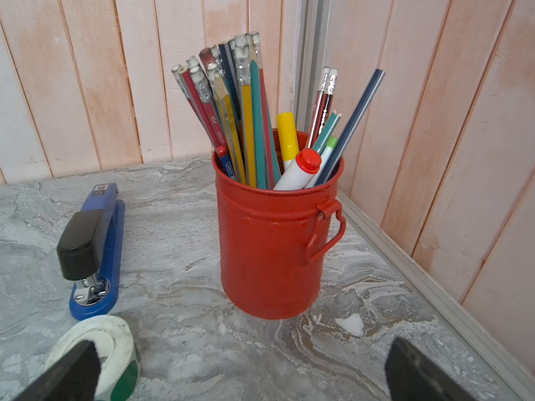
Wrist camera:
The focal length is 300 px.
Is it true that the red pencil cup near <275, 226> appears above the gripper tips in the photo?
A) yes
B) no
A
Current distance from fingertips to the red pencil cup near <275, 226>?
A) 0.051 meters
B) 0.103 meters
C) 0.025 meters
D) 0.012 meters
B
